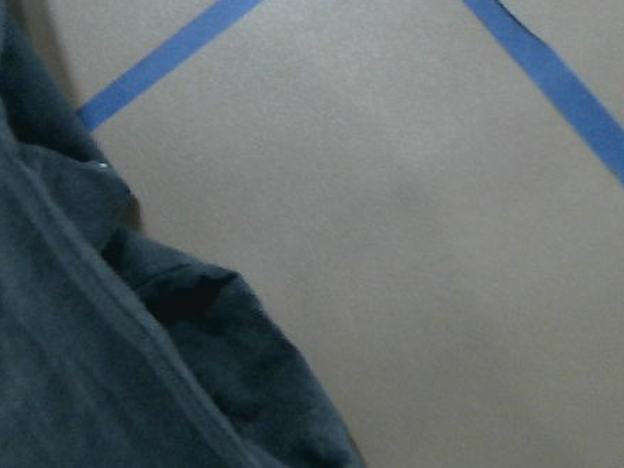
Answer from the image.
Q: Work out how far the spot at pixel (17, 178) is from the camera's viewpoint. Reply in plain English.
A: Estimated at 187 mm.
Q: Work out how far the spot at pixel (509, 54) is from the camera's viewpoint. Reply in plain English.
A: Estimated at 190 mm.
Q: Work out how far the spot at pixel (223, 192) is from the camera's viewpoint. Reply in plain English.
A: Estimated at 200 mm.
Q: Work out how far the spot at pixel (433, 432) is from the camera's viewpoint. Reply in plain English.
A: Estimated at 178 mm.
Q: Work out how far the spot at pixel (109, 453) is from the camera's viewpoint. Reply in plain English.
A: Estimated at 185 mm.
Q: Work out how far the spot at pixel (157, 253) is from the camera's viewpoint. Reply in plain English.
A: Estimated at 196 mm.
Q: Now find how far the spot at pixel (109, 453) is from the spot at pixel (433, 432). Reply in plain English.
A: 91 mm or so.
Q: How far off is the spot at pixel (157, 253) from the spot at pixel (223, 192)? Reply in plain English.
A: It comes to 27 mm.
